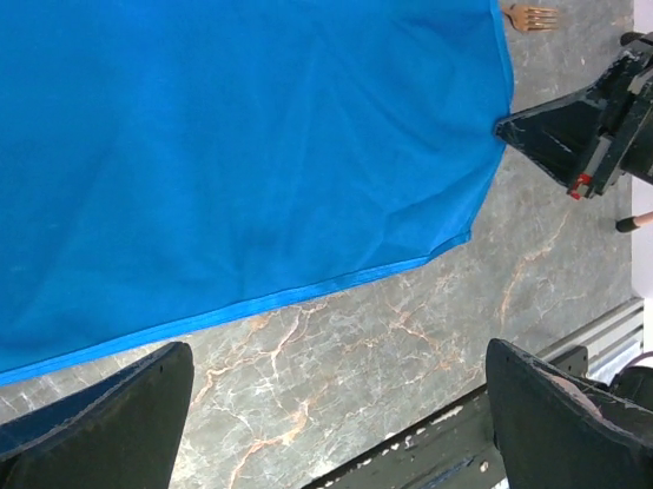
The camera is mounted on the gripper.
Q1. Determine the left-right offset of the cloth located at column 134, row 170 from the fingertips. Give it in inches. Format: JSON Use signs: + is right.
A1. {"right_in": -4.4}

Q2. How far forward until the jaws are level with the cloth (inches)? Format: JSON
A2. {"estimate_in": 5.8}

